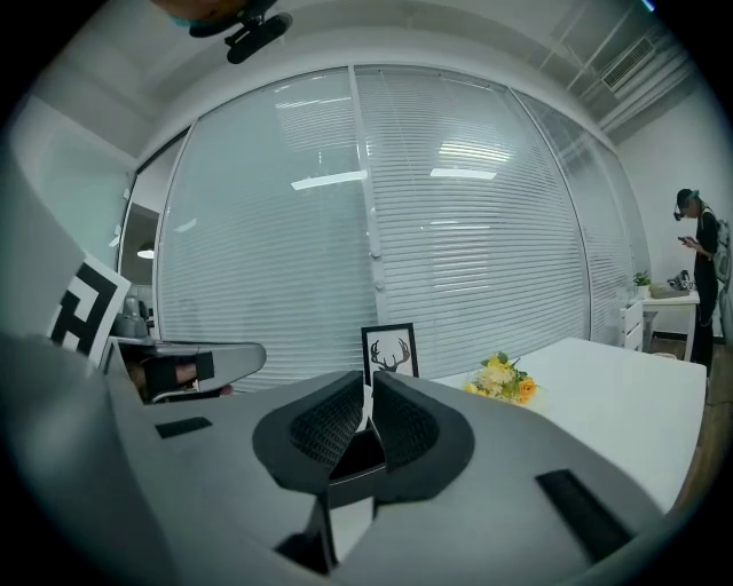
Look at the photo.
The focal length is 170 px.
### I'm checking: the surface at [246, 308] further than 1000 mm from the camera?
No.

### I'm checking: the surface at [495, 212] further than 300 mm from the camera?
Yes.

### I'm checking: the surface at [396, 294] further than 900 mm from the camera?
No.

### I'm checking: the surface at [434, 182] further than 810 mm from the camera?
No.

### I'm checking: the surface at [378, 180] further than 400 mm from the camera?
Yes.

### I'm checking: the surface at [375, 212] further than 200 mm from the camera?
Yes.

